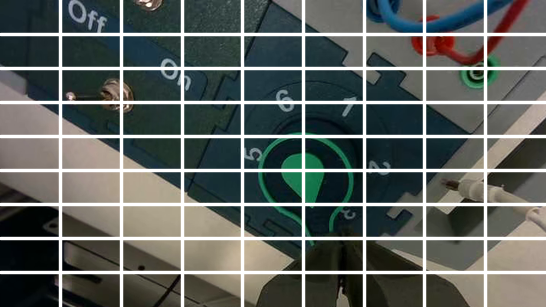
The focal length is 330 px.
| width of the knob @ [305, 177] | 2 inches. |
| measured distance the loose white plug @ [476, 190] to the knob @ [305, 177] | 3 inches. |
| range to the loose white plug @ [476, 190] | 5 inches. |
